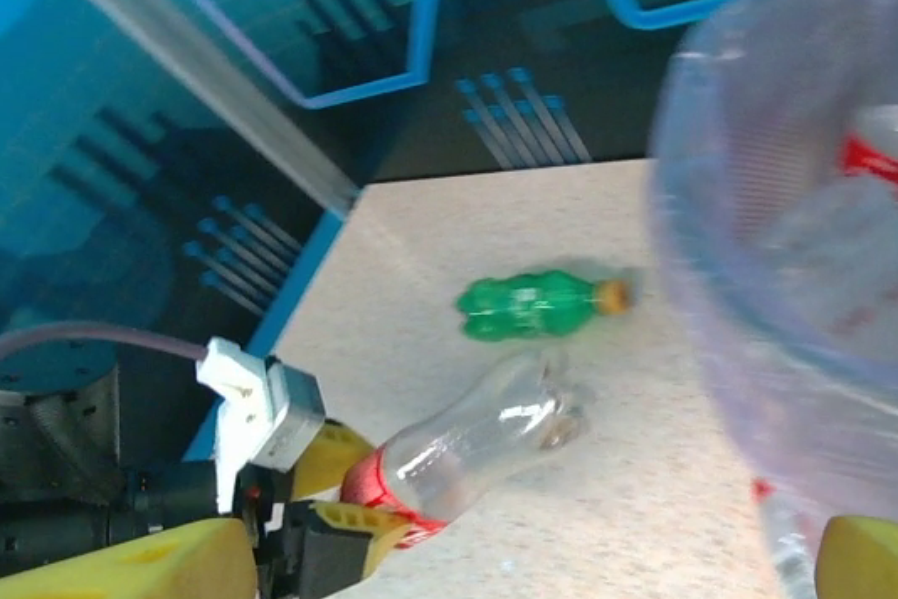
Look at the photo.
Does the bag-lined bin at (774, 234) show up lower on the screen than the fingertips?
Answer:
no
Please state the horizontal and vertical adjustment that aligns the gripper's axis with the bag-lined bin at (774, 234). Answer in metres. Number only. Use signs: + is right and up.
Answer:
(0.101, -0.021)
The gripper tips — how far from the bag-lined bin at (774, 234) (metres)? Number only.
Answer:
0.215
